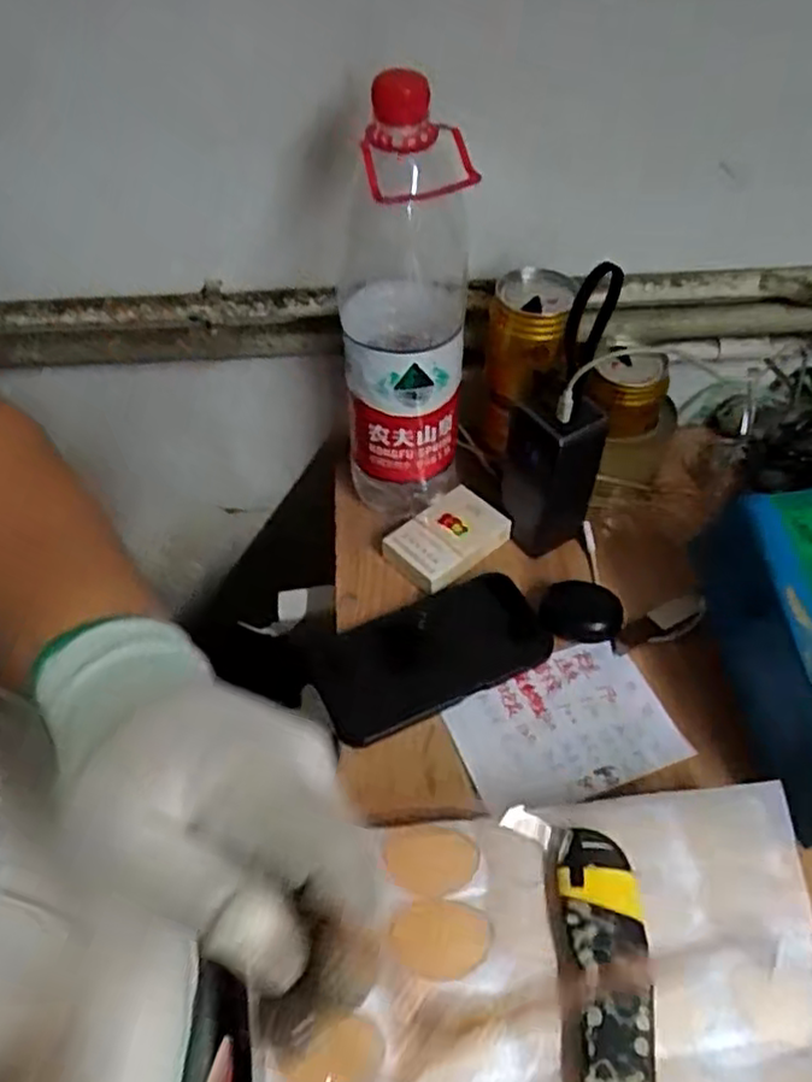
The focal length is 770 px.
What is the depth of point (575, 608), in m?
0.56
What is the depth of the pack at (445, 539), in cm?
60.9
